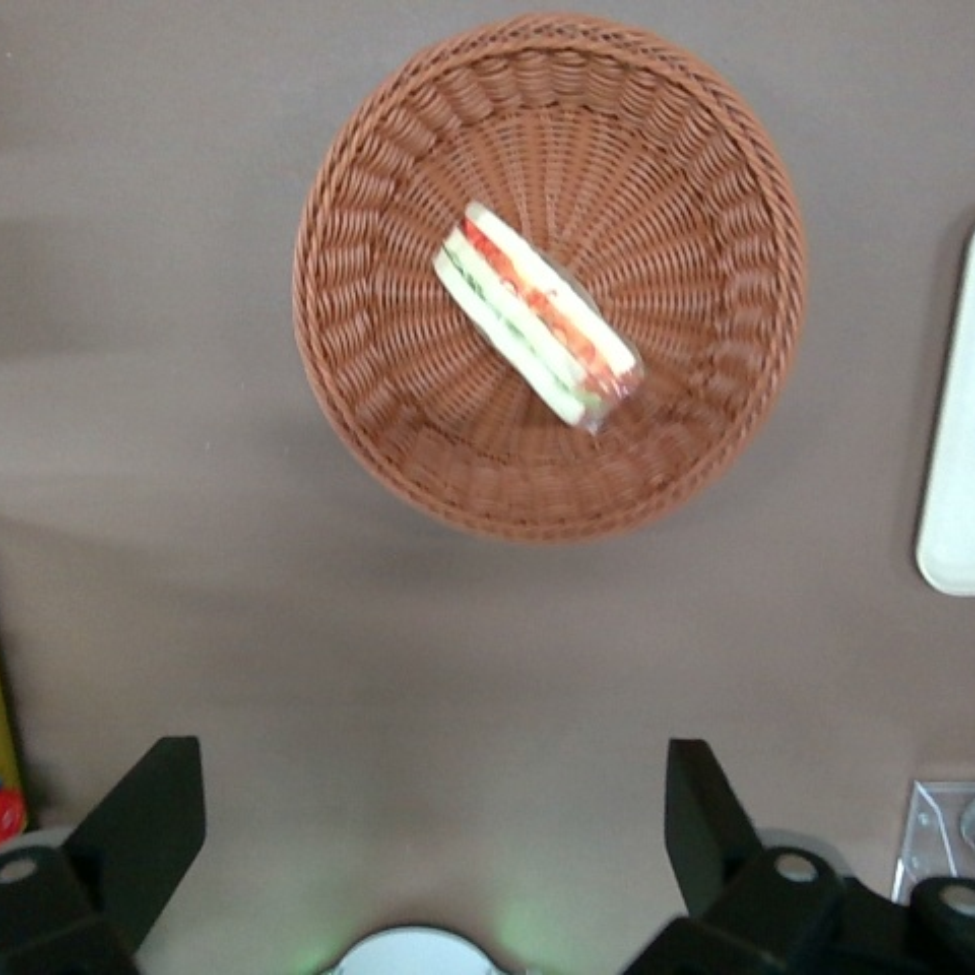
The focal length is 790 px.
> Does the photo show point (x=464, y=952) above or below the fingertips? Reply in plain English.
In the photo, point (x=464, y=952) is below the fingertips.
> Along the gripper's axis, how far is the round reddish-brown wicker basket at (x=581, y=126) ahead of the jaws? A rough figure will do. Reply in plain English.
The round reddish-brown wicker basket at (x=581, y=126): 34 cm.
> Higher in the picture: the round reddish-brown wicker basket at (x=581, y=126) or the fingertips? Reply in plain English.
The round reddish-brown wicker basket at (x=581, y=126) is higher in the picture.
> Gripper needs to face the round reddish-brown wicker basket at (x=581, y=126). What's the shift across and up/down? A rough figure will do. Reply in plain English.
Roughly 6 cm right and 22 cm up.
